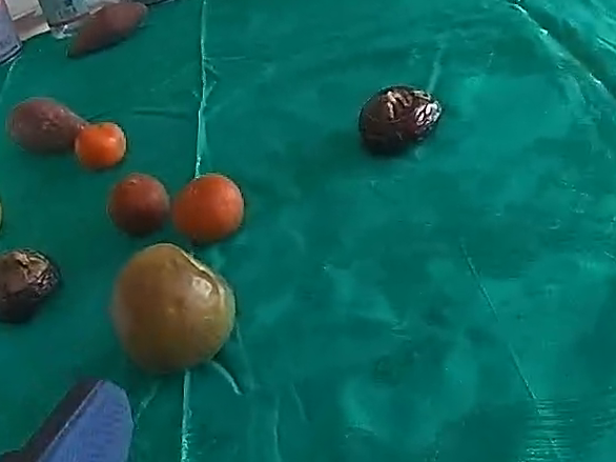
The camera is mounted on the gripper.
By the rule that equal-sized things look smaller with distance, which of two equal-sized objects at these positions would seem largest, the green-brown fruit at pixel x=171, y=306 or the lone dark fruit at pixel x=399, y=119?
The green-brown fruit.
If a finger tracing straight across the picture must touch the green-brown fruit at pixel x=171, y=306 before the lone dark fruit at pixel x=399, y=119, does it start from the left or right?
Left.
Is it wrong to say the green-brown fruit at pixel x=171, y=306 isn't to the right of the lone dark fruit at pixel x=399, y=119?
No.
